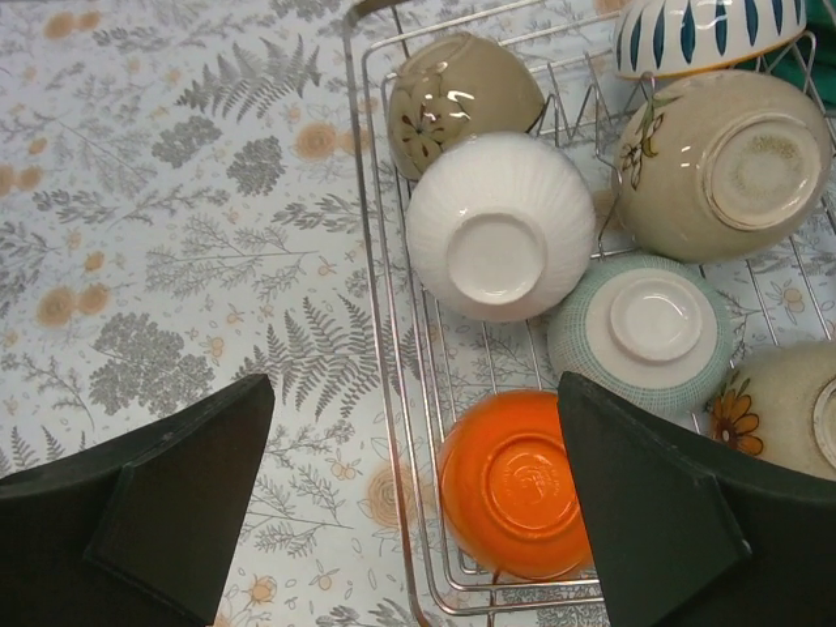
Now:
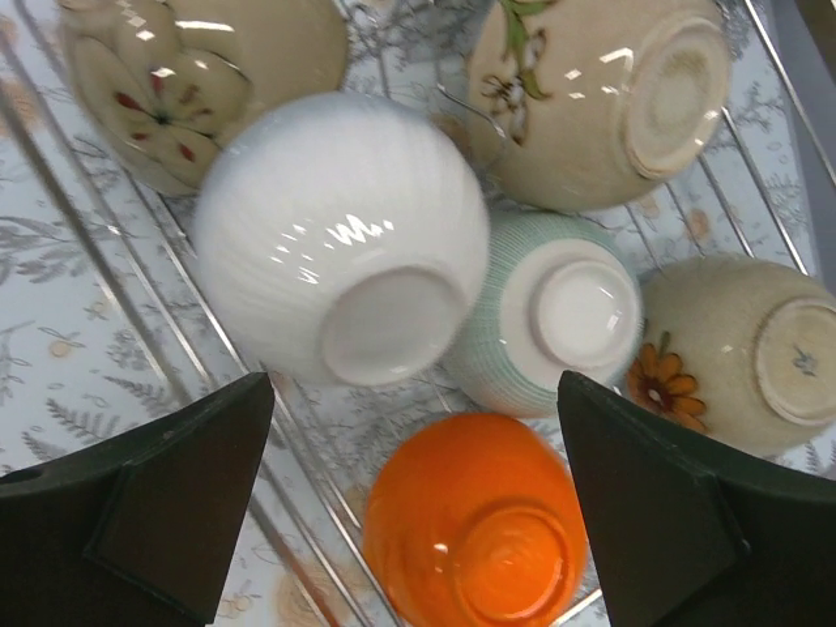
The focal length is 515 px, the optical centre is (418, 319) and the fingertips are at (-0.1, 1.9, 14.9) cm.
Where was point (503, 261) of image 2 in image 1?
[606, 273]
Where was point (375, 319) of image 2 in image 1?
[484, 247]
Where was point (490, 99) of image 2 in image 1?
[623, 159]
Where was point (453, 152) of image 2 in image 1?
[572, 173]
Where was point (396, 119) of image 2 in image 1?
[540, 146]
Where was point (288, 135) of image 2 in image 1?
[475, 142]
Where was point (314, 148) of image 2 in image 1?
[483, 147]
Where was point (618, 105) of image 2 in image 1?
[702, 162]
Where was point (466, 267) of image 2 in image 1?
[555, 237]
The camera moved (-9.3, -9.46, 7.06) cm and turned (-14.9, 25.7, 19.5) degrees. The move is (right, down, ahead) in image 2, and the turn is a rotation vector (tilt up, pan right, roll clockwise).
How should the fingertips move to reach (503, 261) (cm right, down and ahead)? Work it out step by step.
Same point in image 1: (606, 273)
Lens distortion: small
Without the rotation = (606, 273) rotated by (14.9, -25.7, -19.5) degrees = (325, 115)
Parallax in x = 325 - 503 = -178 px
Pixels from centre = 325 - 418 = -93 px
Depth = (focal length · move right - pixels from centre · move ahead) / parallax = (515 · (-9.3) - (-93) · 7.06) / (-178) = (-4789.5 - (-656.58)) / (-178) = -4132.92 / (-178) = 23.2 cm
Right of the camera = (x - centre x) · depth / focal length = (503 - 418) · 23.2 / 515 = 3.8 cm
Down from the camera = (y - centre y) · depth / focal length = (261 - 319) · 23.2 / 515 = -2.6 cm
Offset = (right, down, depth) - fingertips = (3.8, -2.6, 23.2) - (-0.1, 1.9, 14.9) = (3.9, -4.5, 8.3) cm
Between the fingers? no
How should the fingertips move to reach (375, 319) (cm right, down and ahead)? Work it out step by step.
Same point in image 1: (484, 247)
Lens distortion: small
Without the rotation = (484, 247) rotated by (14.9, -25.7, -19.5) degrees = (187, 115)
Parallax in y = 115 - 319 = -204 px
Pixels from centre = 115 - 319 = -204 px
Depth = (focal length · move down - pixels from centre · move ahead) / parallax = (515 · (-9.46) - (-204) · 7.06) / (-204) = (-4871.9 - (-1440.24)) / (-204) = -3431.66 / (-204) = 16.8 cm
Right of the camera = (x - centre x) · depth / focal length = (375 - 418) · 16.8 / 515 = -1.4 cm
Down from the camera = (y - centre y) · depth / focal length = (319 - 319) · 16.8 / 515 = 0.0 cm
Offset = (right, down, depth) - fingertips = (-1.4, 0.0, 16.8) - (-0.1, 1.9, 14.9) = (-1.3, -1.9, 1.9) cm
Between the fingers? no
